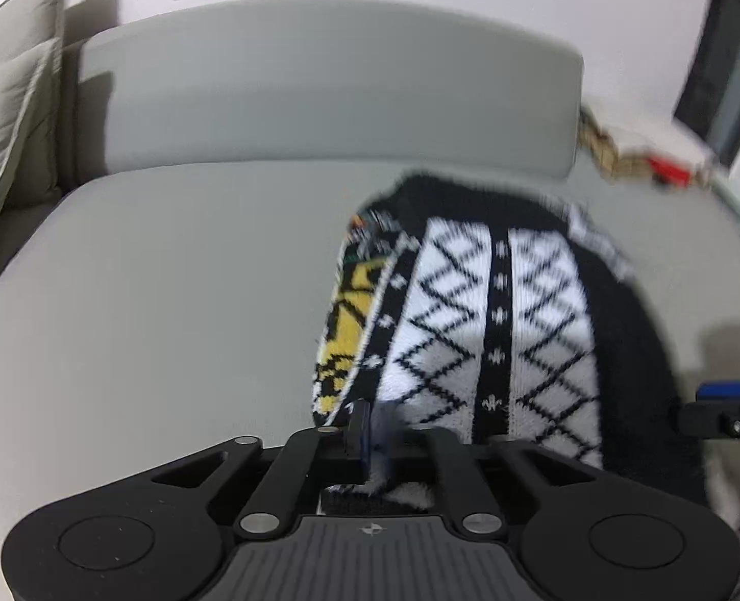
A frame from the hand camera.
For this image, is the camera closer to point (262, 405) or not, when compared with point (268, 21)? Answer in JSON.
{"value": true}
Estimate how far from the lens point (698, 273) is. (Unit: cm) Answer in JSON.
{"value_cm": 43.6}
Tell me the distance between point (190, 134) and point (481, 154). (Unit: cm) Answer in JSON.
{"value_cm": 44.9}
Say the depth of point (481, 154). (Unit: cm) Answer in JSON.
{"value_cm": 53.9}
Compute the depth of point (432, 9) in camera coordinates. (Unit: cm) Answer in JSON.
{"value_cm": 45.4}
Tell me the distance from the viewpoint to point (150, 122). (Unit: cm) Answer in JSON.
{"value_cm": 48.8}
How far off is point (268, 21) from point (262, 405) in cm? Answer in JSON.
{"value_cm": 54.2}
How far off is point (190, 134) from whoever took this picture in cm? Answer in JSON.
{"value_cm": 50.3}
